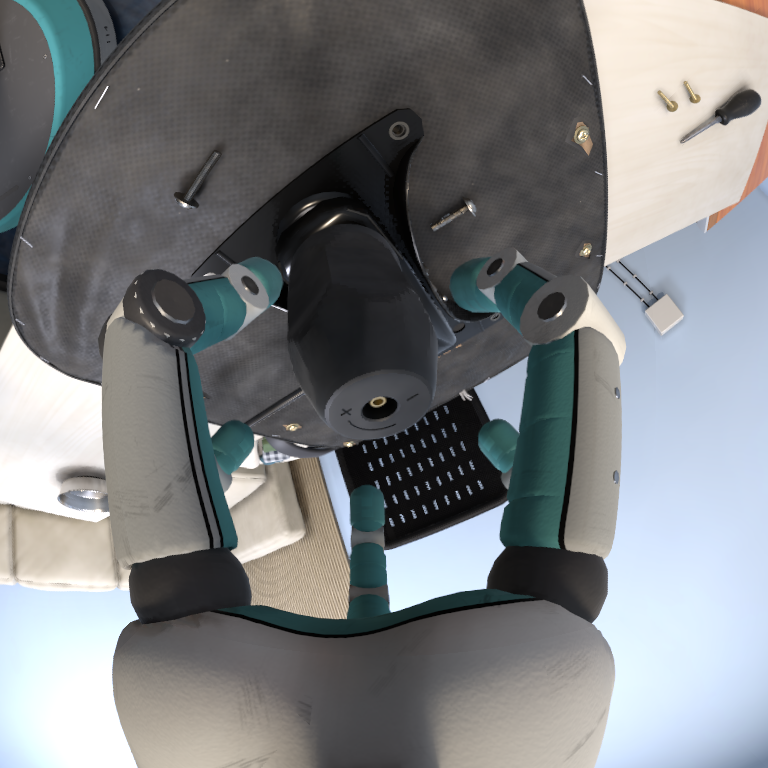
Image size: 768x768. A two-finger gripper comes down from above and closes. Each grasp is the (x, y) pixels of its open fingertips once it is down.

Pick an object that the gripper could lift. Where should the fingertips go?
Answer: [[444, 201], [461, 218]]

